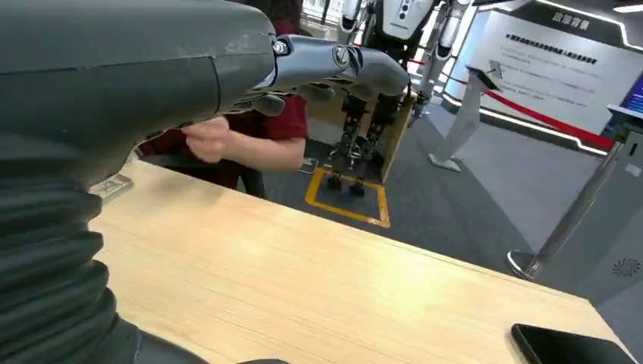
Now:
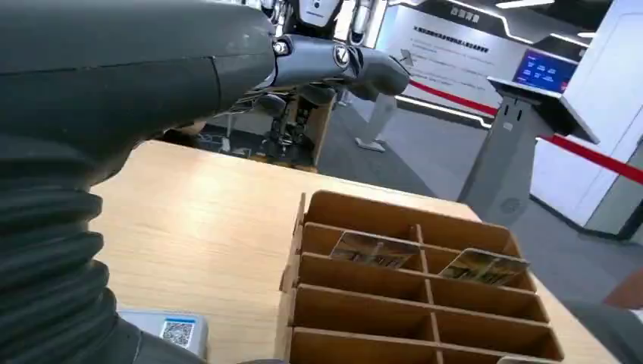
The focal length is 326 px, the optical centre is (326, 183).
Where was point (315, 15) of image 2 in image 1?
[399, 27]
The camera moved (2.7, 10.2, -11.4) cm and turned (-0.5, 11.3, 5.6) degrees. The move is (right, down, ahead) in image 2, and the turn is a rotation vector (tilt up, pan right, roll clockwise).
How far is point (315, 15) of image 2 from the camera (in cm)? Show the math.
Match in image 1: (399, 27)
Lens distortion: small
With the camera's turn undone = (399, 27) rotated by (0.5, -11.3, -5.6) degrees = (318, 23)
Parallax in y = 23 - 15 = 8 px, too small to triangulate
Depth by eye ≈ 178.9 cm
